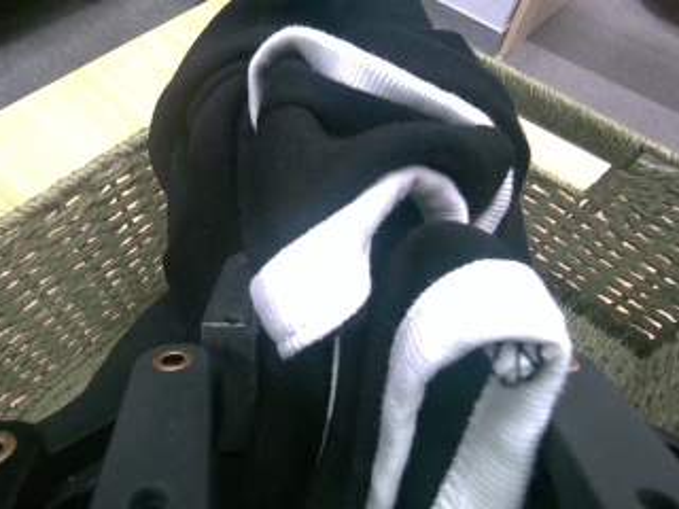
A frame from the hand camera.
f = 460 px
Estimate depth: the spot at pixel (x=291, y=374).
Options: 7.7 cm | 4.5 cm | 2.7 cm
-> 7.7 cm
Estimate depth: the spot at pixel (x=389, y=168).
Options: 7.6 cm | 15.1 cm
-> 7.6 cm
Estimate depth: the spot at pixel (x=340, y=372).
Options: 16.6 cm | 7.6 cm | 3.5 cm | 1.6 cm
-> 7.6 cm
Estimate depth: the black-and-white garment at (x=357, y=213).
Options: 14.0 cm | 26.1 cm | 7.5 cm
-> 7.5 cm
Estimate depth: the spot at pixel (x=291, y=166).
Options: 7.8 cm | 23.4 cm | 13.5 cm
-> 7.8 cm
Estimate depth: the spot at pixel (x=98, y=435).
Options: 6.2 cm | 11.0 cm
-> 6.2 cm
